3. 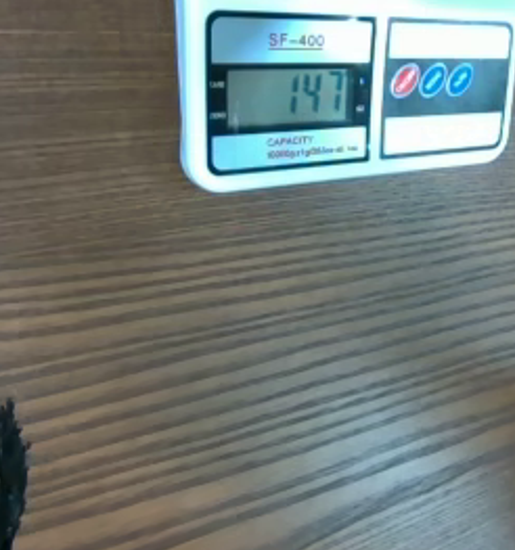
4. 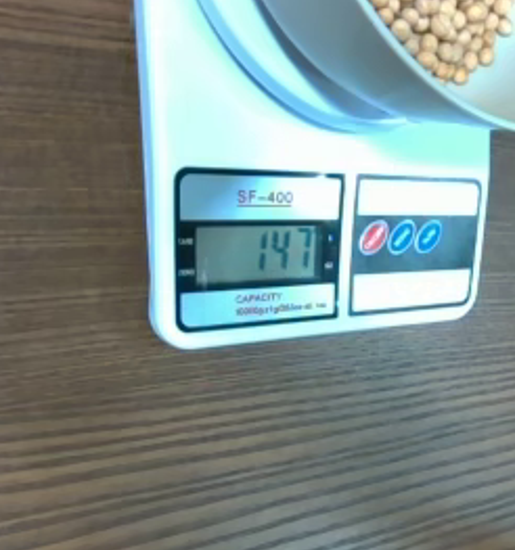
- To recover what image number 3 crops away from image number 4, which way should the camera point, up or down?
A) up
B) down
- A
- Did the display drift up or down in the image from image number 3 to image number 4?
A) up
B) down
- B
